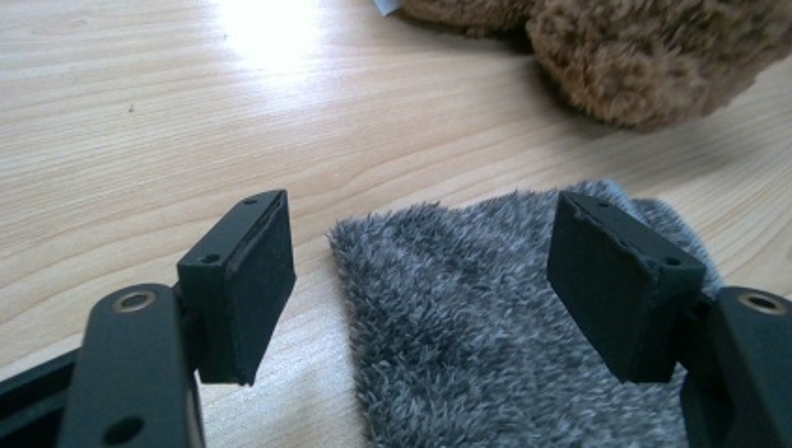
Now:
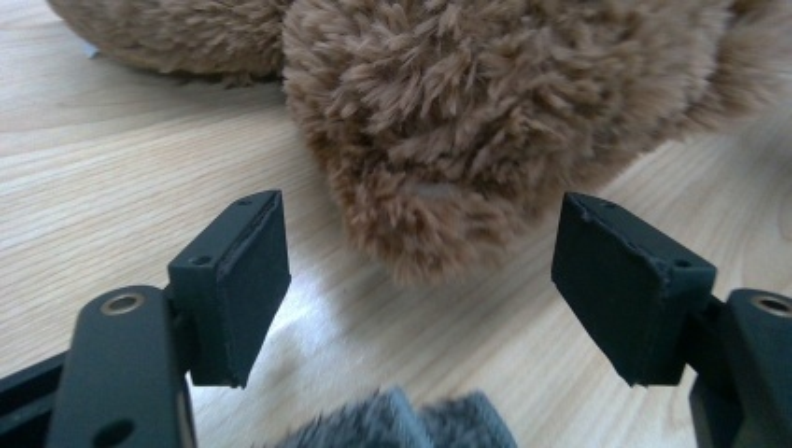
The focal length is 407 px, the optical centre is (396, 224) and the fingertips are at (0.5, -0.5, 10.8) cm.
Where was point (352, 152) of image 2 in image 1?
[595, 36]
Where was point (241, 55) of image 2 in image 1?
[492, 10]
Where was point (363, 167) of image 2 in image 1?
[598, 45]
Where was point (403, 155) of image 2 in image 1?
[629, 34]
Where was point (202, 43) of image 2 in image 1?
[473, 1]
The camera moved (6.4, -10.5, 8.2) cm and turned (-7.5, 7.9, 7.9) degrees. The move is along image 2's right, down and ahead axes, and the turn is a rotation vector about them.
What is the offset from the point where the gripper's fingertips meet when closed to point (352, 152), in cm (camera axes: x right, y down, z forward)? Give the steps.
Match in image 1: (595, 36)
Lens distortion: small
Corrected for the turn = (595, 36) rotated by (7.5, -7.9, -7.9) degrees = (510, -44)
Shift in y = -44 - 152 = -196 px
Pixels from centre = -44 - 224 = -268 px
Depth = (focal length * move down - pixels from centre * move ahead) / shift = (407 * (-10.5) - (-268) * 8.2) / (-196) = (-4273.5 - (-2197.6)) / (-196) = -2075.9 / (-196) = 10.6 cm
Right of the camera = (x - centre x) * depth / focal length = (352 - 396) * 10.6 / 407 = -1.1 cm
Down from the camera = (y - centre y) * depth / focal length = (152 - 224) * 10.6 / 407 = -1.9 cm
From the fingertips = (right, down, depth) - fingertips = (-1.1, -1.9, 10.6) - (0.5, -0.5, 10.8) = (-1.6, -1.4, -0.2) cm
Would closing now pinch that exact spot? maybe
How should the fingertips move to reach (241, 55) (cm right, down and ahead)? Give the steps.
Match in image 1: (492, 10)
Lens distortion: small
Corrected for the turn = (492, 10) rotated by (7.5, -7.9, -7.9) degrees = (404, -67)
Shift in x = 404 - 241 = 163 px
Pixels from centre = 404 - 396 = 8 px
Depth = (focal length * move right - pixels from centre * move ahead) / shift = (407 * 6.4 - 8 * 8.2) / 163 = (2604.8 - 65.6) / 163 = 2539.2 / 163 = 15.6 cm
Right of the camera = (x - centre x) * depth / focal length = (241 - 396) * 15.6 / 407 = -5.9 cm
Down from the camera = (y - centre y) * depth / focal length = (55 - 224) * 15.6 / 407 = -6.5 cm
From the fingertips = (right, down, depth) - fingertips = (-5.9, -6.5, 15.6) - (0.5, -0.5, 10.8) = (-6.4, -6.0, 4.8) cm
Would closing now pinch that exact spot? no
